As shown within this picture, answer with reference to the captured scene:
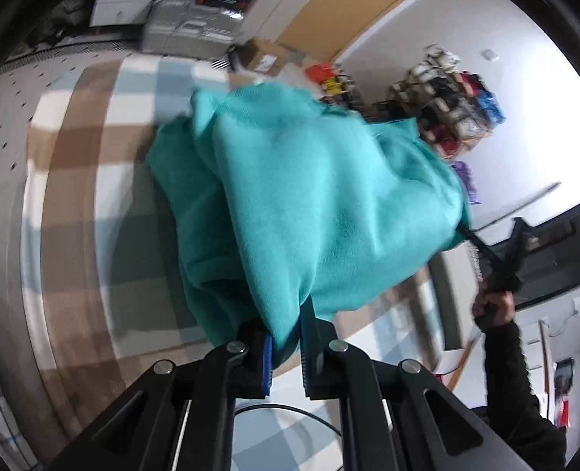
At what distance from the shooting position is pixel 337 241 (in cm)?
12.6

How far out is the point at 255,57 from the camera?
97.6cm

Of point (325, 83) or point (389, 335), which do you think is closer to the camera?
point (389, 335)

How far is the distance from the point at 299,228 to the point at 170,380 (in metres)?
0.082

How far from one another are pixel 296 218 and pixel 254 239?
0.024m

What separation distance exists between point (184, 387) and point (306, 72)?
1825mm

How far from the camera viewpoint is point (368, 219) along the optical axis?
0.130 m

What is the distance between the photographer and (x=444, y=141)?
1.040 meters

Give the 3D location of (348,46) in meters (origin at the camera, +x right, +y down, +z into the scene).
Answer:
(0.536, -1.716, 1.584)

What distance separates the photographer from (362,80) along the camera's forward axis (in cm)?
165.1

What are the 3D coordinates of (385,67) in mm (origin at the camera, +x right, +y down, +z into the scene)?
(784, -1383, 1453)

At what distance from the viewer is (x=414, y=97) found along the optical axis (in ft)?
3.694

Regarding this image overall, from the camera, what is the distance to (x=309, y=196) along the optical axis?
0.385ft

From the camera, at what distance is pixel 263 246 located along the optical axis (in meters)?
0.097

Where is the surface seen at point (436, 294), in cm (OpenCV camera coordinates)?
(30.0, 11.8, 40.3)

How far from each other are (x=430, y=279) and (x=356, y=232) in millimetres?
395

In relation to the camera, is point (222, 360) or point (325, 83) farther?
point (325, 83)

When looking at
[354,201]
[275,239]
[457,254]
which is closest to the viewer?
[275,239]

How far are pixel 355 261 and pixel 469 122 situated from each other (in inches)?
53.05

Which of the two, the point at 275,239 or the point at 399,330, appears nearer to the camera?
the point at 275,239

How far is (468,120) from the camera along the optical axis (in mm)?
880

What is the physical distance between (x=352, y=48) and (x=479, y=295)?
2.266 metres

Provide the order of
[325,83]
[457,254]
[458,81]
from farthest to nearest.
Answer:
[325,83], [458,81], [457,254]
